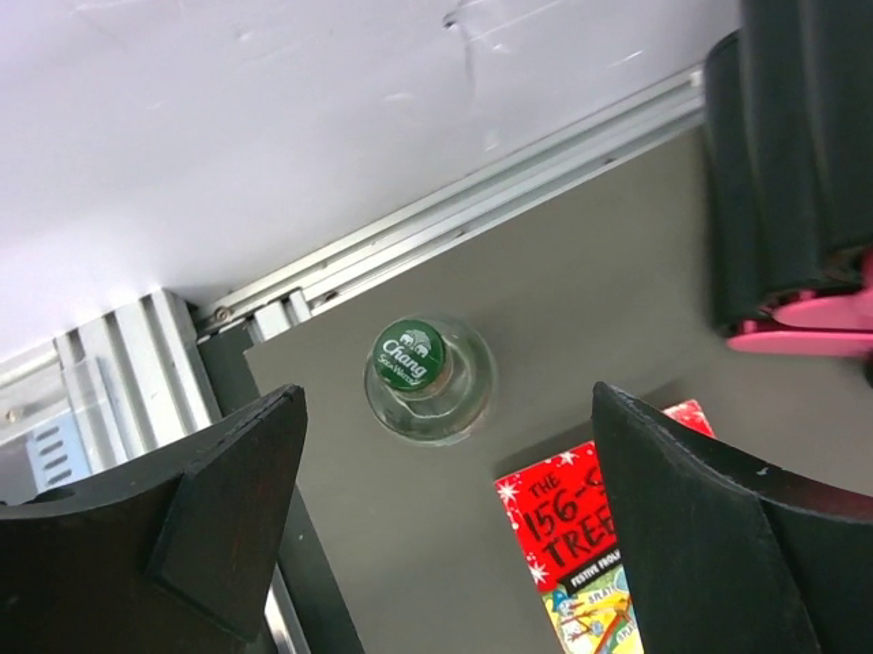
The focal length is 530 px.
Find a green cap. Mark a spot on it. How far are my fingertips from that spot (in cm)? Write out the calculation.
Where the fingertips would meet: at (446, 396), depth: about 14.9 cm
Green cap: at (411, 348), depth: about 19.3 cm
Ahead = object depth - fingertip depth = 19.3 - 14.9 = 4.4 cm
Right of the fingertips: about -1.3 cm
Down from the fingertips: about -1.2 cm
Distance = sqrt(ahead^2 + right^2 + down^2) = sqrt(4.4^2 + (-1.3)^2 + (-1.2)^2) = 4.7 cm
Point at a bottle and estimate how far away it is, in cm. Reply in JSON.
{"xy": [431, 371], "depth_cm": 19.3}
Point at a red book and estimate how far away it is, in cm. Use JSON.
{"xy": [555, 504], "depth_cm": 31.7}
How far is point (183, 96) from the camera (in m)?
0.261
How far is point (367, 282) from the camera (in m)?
0.411
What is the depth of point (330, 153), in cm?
34.8
